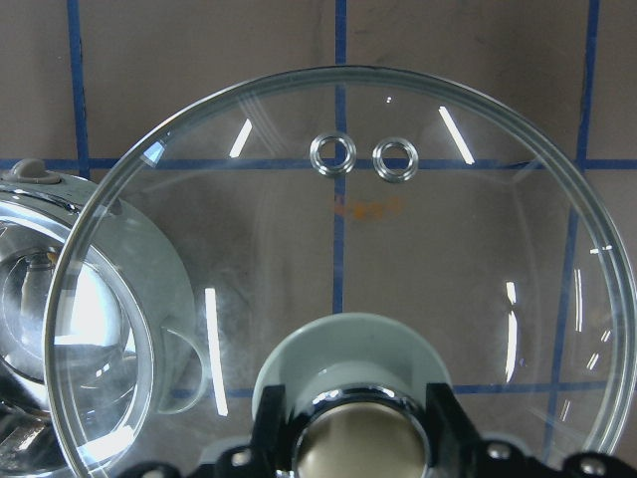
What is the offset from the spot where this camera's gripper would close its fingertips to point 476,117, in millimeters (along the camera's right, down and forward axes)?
(49, -107, 22)

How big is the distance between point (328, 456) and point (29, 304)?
38.6cm

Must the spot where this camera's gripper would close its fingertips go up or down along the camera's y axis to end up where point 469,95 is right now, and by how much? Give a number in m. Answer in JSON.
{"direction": "up", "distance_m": 0.116}

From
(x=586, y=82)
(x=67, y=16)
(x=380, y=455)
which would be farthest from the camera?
(x=586, y=82)

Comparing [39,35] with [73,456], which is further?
[39,35]

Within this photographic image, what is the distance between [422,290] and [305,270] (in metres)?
0.12

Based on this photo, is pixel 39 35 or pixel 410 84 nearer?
pixel 410 84

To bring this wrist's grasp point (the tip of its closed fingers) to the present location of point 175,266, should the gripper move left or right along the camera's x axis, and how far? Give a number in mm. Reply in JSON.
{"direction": "left", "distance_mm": 124}

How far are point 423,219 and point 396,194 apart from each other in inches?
1.40

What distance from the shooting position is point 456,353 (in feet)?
1.54

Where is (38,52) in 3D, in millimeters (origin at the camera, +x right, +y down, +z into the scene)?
(-261, -167, 416)

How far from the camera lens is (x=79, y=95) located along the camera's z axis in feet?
1.39

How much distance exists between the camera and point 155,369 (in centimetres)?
32.3

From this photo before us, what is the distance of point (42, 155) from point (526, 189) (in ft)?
1.45

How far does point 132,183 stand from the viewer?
18.9cm

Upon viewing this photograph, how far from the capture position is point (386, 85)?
0.18m

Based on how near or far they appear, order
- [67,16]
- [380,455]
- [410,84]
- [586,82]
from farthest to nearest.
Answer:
[586,82] > [67,16] > [410,84] > [380,455]

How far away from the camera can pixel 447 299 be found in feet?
1.53

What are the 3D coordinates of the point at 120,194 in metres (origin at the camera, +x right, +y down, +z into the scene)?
(-0.082, -0.017, 0.186)

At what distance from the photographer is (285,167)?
421 millimetres

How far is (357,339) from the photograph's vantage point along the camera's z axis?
0.531 feet

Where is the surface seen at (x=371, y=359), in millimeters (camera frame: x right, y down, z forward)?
(16, 43, 159)

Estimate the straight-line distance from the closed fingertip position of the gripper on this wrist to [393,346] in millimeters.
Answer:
25

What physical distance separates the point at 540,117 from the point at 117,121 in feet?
1.32

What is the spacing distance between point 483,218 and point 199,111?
309 millimetres

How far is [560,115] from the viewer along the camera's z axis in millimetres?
444
